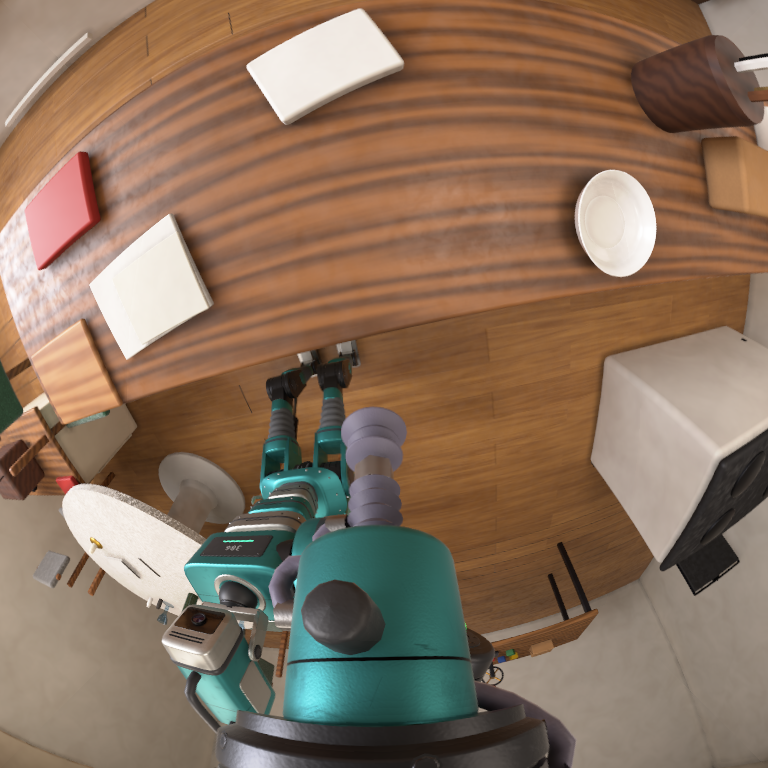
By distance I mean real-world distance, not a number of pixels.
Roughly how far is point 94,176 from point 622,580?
577.8 centimetres

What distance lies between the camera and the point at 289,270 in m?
0.523

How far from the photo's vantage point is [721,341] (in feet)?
4.285

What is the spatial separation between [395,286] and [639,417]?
1.521m

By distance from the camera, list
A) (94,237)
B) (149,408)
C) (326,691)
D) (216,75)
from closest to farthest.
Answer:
1. (326,691)
2. (216,75)
3. (94,237)
4. (149,408)

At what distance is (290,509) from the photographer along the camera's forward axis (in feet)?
2.171

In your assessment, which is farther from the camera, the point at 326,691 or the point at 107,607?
the point at 107,607

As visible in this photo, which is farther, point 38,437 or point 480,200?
point 38,437

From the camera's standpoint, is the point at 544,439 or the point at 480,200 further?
the point at 544,439

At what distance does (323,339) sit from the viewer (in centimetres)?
58.3

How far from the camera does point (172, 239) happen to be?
461 millimetres

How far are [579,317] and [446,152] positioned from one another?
1.397 meters

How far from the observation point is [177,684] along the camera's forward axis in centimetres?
234.1

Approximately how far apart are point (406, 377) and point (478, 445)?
62.7 centimetres

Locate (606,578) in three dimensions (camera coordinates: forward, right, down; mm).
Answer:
(2994, 2861, 2501)

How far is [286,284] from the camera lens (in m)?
0.534

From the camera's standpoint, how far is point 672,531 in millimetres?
1020

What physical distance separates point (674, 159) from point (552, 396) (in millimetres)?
1464

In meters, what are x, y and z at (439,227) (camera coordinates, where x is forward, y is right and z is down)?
(0.495, 0.092, -0.259)

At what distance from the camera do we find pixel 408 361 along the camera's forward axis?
5.205 ft

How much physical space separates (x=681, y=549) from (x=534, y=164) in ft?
5.671

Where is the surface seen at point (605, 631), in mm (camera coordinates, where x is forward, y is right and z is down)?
(2807, 3016, 3371)

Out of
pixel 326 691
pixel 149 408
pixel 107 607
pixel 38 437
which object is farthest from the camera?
pixel 107 607
